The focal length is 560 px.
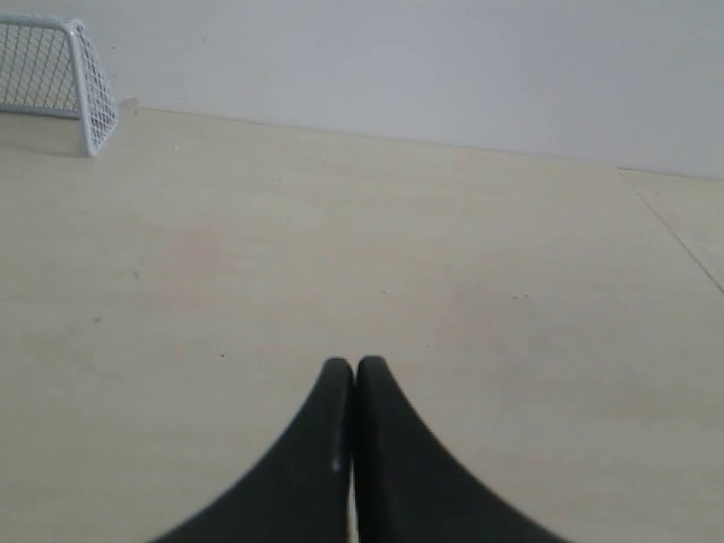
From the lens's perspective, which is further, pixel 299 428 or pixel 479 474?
pixel 479 474

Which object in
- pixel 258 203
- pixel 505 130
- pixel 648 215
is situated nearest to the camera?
pixel 258 203

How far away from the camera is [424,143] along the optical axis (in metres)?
0.69

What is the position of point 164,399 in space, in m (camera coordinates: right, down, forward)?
(-0.114, 0.087, 0.326)

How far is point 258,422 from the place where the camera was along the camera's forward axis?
0.32m

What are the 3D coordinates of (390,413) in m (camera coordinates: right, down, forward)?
(0.005, 0.027, 0.091)

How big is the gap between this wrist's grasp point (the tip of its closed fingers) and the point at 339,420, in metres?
0.03

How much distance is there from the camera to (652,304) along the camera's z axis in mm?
472

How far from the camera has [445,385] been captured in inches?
14.36

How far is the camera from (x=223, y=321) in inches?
15.16

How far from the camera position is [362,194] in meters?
0.56

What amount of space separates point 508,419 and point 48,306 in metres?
0.31

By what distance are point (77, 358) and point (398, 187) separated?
1.140ft

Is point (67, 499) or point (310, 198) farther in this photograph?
point (310, 198)

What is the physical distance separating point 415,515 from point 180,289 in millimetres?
370

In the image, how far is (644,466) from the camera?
0.33m

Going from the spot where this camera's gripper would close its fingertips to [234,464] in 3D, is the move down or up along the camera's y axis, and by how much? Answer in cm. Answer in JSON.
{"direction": "down", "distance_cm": 8.2}

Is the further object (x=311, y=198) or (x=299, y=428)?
(x=311, y=198)

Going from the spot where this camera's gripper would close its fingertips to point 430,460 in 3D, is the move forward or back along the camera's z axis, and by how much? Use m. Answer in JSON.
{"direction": "back", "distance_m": 0.042}

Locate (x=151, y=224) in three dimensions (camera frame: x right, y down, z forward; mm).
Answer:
(-175, -21, 469)

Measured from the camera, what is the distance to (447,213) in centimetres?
55.3

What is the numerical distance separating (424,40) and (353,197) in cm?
19.9

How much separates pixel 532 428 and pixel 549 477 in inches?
1.32

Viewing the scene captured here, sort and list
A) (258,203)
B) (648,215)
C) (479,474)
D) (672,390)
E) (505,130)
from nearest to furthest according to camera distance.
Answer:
(479,474)
(672,390)
(258,203)
(648,215)
(505,130)

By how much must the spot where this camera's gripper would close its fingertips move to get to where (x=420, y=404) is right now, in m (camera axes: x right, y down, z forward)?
(0.038, 0.065, 0.228)

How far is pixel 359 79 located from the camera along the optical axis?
0.64 metres

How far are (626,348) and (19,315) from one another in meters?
0.42
